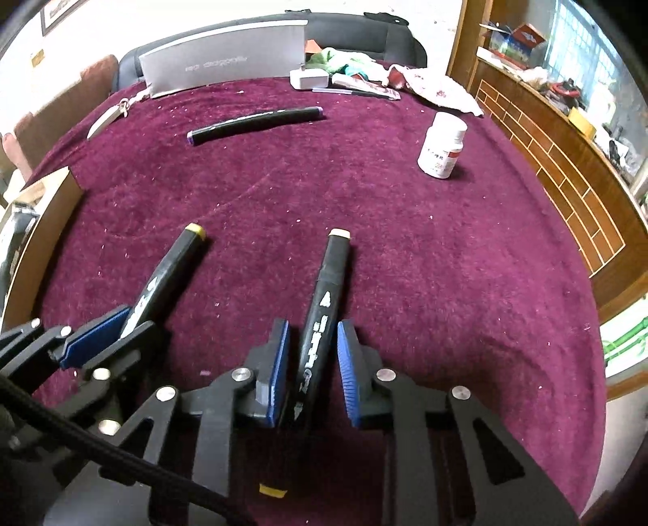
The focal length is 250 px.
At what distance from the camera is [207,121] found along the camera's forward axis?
0.782ft

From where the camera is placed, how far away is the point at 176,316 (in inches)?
4.98

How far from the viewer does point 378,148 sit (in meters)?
0.21

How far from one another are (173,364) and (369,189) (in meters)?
0.18

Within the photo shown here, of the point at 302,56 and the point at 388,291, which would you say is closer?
the point at 388,291

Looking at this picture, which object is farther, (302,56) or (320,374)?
(302,56)

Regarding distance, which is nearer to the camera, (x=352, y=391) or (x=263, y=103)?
(x=352, y=391)

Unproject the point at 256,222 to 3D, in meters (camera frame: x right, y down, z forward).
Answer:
(-0.036, -0.029, 0.162)

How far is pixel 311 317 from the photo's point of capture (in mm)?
116

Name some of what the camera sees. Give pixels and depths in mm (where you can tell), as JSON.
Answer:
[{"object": "small white box", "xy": [307, 77], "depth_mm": 268}, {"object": "cream cap", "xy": [327, 283], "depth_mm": 125}, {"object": "grey box", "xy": [227, 56]}, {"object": "white pill bottle", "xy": [441, 145], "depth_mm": 168}]

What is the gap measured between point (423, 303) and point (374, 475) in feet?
0.33

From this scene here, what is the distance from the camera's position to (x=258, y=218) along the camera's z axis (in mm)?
163

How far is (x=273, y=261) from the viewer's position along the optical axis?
5.76 inches

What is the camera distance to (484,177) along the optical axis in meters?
0.20

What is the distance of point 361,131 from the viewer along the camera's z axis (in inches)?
8.96

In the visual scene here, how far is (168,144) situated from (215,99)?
0.12 meters

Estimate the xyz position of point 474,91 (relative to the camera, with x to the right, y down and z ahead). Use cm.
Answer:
(80.3, -86.0, 79.9)

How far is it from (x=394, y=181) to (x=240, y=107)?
21.7 cm
